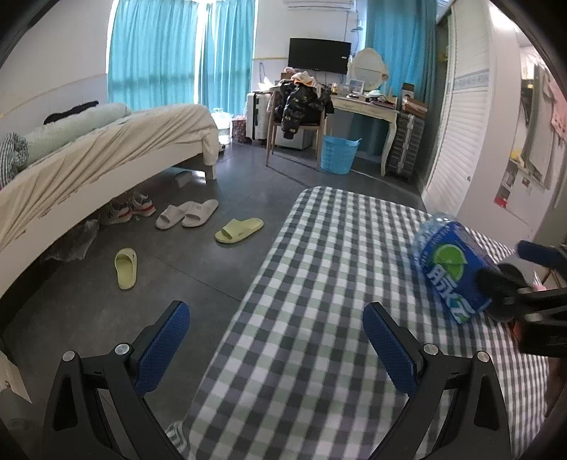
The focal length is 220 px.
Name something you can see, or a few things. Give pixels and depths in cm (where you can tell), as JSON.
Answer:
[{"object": "bed", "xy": [89, 156]}, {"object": "blue basket", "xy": [338, 154], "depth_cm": 172.6}]

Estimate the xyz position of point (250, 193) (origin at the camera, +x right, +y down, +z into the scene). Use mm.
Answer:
(-172, -334, 1445)

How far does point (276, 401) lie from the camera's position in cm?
11.2

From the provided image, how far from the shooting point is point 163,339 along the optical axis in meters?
0.08

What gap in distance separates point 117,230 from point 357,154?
247.7cm

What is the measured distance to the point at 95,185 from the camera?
739 millimetres

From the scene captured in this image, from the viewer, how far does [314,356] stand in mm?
138

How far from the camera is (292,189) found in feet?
5.03

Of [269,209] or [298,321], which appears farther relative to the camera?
[269,209]

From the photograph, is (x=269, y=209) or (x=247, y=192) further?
(x=247, y=192)

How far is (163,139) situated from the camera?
1019 millimetres

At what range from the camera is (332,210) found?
0.968 feet

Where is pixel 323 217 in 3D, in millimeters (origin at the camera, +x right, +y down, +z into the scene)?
(62, -32, 277)

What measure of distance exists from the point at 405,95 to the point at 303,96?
4.540 ft

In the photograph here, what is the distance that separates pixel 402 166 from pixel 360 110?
2.305ft

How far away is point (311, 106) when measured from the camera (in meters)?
1.40

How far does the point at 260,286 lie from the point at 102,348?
79.9 cm

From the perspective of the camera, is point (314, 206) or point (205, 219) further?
point (205, 219)
